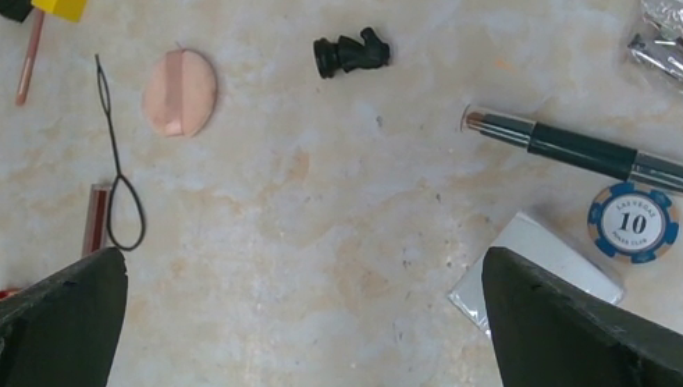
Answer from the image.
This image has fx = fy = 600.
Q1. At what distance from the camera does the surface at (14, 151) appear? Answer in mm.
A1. 468 mm

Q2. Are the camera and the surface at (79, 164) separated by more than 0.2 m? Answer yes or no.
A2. yes

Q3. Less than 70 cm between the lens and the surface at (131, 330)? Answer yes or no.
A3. yes

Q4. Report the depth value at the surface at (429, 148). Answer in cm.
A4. 34.2 cm

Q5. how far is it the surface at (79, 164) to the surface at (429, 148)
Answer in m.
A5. 0.264 m

